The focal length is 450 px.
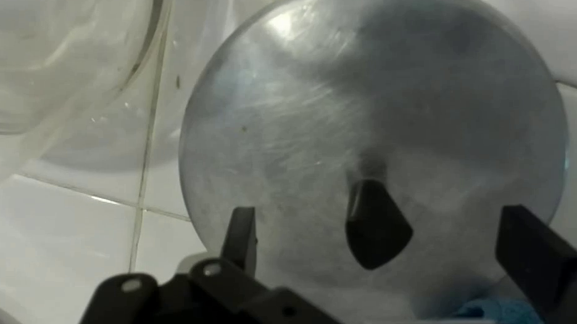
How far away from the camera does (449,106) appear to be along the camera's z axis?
0.164 metres

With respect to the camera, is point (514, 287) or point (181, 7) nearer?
point (181, 7)

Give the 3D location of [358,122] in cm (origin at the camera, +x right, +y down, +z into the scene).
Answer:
(2.6, -1.5, 16.8)

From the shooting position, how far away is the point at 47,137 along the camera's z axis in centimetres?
19.7

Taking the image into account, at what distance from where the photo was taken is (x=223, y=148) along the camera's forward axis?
0.178 meters

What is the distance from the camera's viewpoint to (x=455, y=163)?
17.3 centimetres

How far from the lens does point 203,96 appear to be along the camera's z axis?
0.560 ft

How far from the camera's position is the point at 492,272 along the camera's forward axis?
19.5 cm

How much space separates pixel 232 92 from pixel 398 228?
0.077 m

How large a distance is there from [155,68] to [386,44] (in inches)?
3.75

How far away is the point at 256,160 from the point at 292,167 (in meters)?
0.014

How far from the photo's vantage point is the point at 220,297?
104 mm

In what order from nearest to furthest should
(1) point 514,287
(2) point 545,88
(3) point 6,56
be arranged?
(2) point 545,88 → (3) point 6,56 → (1) point 514,287

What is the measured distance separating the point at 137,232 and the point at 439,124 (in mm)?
152

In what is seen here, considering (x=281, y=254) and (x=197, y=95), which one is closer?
(x=197, y=95)

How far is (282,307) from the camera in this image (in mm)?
93

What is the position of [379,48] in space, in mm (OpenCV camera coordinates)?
(31, -39, 157)

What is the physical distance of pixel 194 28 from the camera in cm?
18.1

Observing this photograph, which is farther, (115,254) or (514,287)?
(115,254)

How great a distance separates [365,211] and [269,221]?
0.050 m

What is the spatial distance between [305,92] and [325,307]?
0.342 ft

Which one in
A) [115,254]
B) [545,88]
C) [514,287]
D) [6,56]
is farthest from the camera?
[115,254]

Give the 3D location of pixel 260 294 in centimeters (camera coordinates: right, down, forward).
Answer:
(-0.6, 2.9, 9.9)
